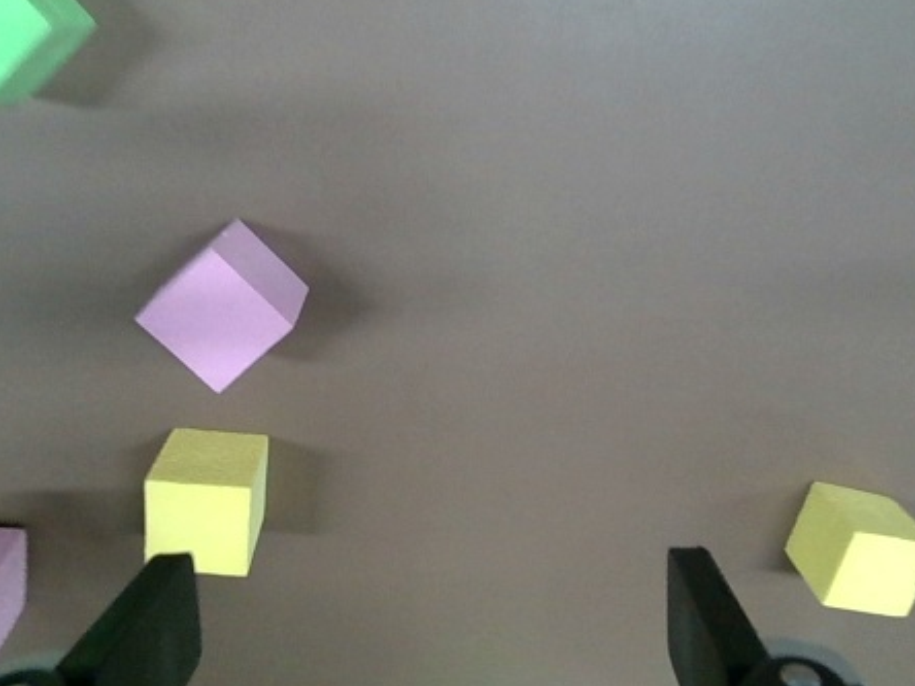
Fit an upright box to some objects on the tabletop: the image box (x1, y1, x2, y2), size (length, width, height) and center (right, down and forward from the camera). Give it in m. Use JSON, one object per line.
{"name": "purple cube", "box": [136, 220, 309, 393], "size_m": [0.067, 0.061, 0.063], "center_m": [-0.128, -0.026, 0.459]}

